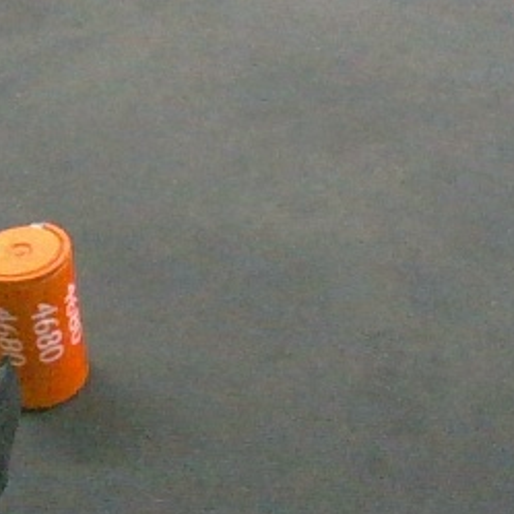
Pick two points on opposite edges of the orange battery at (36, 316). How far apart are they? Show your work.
True size ≈ 8.8 cm
Edges: (12, 228), (61, 403)
Size in the image = √((61 - 12)² + (403 - 228)²) = 182 px
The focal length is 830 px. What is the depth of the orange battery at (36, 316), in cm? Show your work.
Depth = focal length × true size / size in the image = 830 × 8.8 / 182 = 40.1 cm
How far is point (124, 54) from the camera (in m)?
0.830
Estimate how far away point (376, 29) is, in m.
0.911
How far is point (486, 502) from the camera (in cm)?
36.0
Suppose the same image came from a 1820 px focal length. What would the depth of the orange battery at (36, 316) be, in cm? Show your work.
Depth = focal length × true size / size in the image = 1820 × 8.8 / 182 = 88.0 cm
